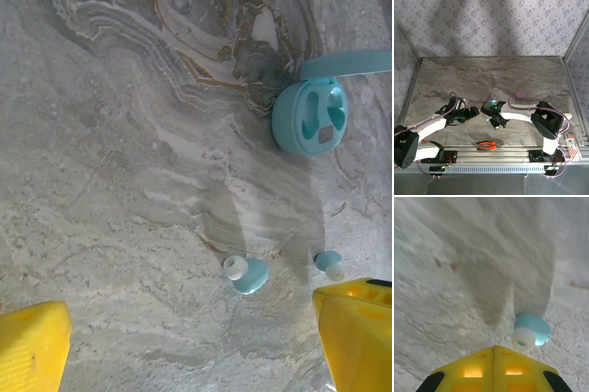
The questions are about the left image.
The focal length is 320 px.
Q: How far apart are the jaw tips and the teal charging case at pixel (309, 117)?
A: 12.6 cm
